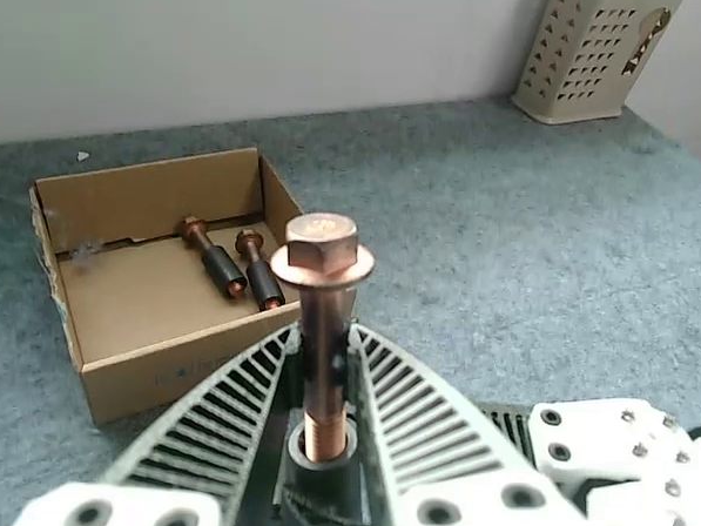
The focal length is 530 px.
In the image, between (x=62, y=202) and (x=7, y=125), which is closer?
(x=62, y=202)

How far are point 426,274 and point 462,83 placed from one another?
0.313 m

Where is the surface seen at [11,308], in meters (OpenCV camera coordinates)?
(-0.205, 0.027, 0.319)

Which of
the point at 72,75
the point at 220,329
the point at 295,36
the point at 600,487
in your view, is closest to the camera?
the point at 600,487

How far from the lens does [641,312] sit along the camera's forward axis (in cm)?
42.0

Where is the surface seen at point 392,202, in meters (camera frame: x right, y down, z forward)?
(0.037, -0.053, 0.465)

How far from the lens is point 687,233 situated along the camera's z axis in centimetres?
51.6

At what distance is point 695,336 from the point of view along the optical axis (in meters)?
0.412

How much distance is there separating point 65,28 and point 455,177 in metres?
0.349

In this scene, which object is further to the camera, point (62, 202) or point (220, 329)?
point (62, 202)

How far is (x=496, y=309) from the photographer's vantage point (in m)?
0.392

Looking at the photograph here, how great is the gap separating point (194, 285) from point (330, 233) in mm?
273

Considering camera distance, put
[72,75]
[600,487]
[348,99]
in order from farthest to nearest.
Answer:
[348,99] → [72,75] → [600,487]

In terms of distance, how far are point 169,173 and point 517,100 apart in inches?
18.10

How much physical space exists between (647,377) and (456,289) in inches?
5.58

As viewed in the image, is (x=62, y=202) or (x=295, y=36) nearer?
(x=62, y=202)

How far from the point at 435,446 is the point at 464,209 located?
0.407 m

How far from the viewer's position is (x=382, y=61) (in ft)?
1.793

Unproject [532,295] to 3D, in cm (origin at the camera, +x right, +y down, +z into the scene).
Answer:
(14.0, 2.5, 41.1)

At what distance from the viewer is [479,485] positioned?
2.99 inches

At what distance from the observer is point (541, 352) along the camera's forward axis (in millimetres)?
370

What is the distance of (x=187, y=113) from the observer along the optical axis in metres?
0.489

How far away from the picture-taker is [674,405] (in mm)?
359
